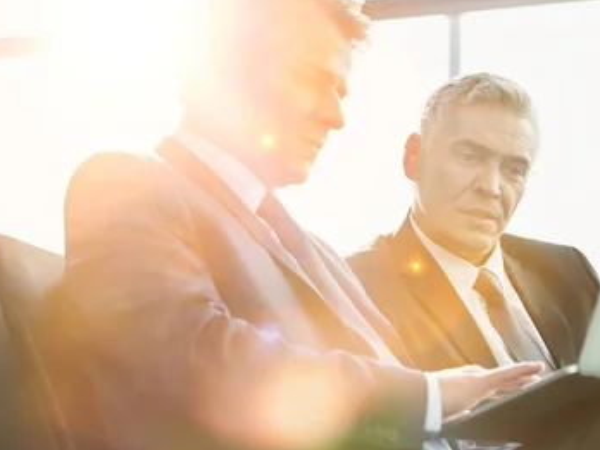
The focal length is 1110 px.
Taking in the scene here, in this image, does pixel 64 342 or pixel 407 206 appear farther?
pixel 407 206

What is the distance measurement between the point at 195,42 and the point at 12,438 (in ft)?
2.22

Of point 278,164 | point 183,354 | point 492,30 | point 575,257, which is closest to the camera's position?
point 183,354

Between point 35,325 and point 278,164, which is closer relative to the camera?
point 35,325

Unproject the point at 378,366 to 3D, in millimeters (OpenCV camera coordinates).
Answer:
(96, 173, 1364)

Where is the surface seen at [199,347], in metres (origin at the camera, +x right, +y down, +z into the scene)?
(-0.12, 0.14, 1.31)

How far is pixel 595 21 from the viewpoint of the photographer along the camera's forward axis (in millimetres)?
2643

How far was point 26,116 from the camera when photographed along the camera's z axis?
314 centimetres

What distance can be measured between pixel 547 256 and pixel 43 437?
46.1 inches

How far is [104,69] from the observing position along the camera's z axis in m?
3.03

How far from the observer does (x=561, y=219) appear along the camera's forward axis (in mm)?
2641

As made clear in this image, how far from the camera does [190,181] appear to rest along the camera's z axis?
1.55m

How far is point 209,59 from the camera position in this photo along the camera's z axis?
1.70 meters

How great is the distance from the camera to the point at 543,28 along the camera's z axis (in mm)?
2684

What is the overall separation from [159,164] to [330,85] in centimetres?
33

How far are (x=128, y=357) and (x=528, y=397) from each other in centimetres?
48

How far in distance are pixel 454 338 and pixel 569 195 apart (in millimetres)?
751

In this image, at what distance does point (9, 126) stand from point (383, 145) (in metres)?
1.11

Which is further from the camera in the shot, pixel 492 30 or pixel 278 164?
pixel 492 30

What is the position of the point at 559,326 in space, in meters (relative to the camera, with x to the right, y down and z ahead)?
(0.50, 0.20, 2.15)

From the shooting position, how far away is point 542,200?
2.64 meters

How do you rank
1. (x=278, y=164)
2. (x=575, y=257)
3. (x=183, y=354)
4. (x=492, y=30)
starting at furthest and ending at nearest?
(x=492, y=30) > (x=575, y=257) > (x=278, y=164) > (x=183, y=354)

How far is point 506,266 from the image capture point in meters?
2.24
